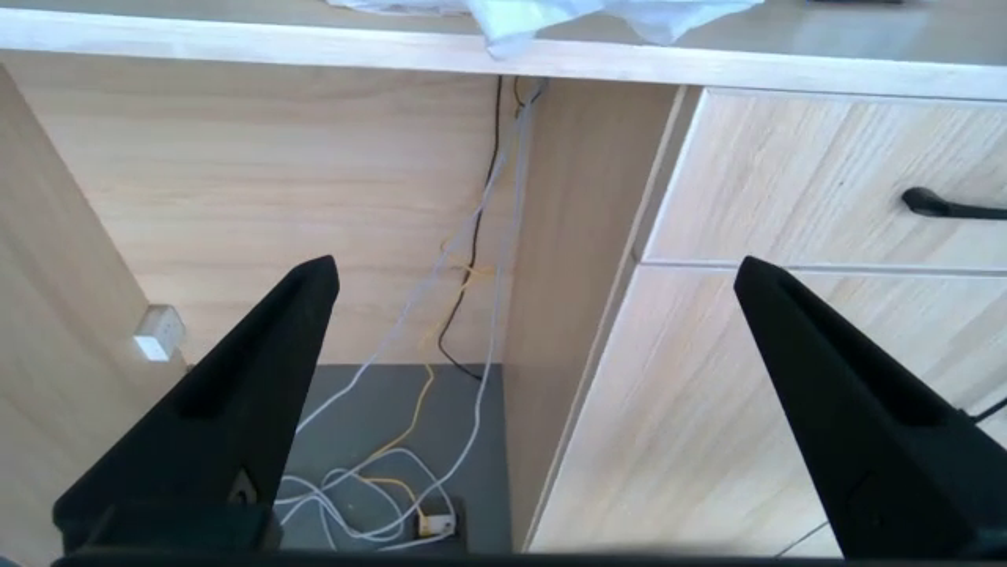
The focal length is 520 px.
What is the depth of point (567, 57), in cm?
26.3
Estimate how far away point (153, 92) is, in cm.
68.3
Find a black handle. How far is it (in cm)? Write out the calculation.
Location: (921, 199)
Opposite edges: (901, 195), (991, 220)
Size in the image = √((991 − 901)² + (220 − 195)²) = 93 px
Actual size ≈ 6.3 cm
Depth = focal length × actual size / size in the image = 520 × 6.3 / 93 = 35.2 cm
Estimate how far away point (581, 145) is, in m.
0.49
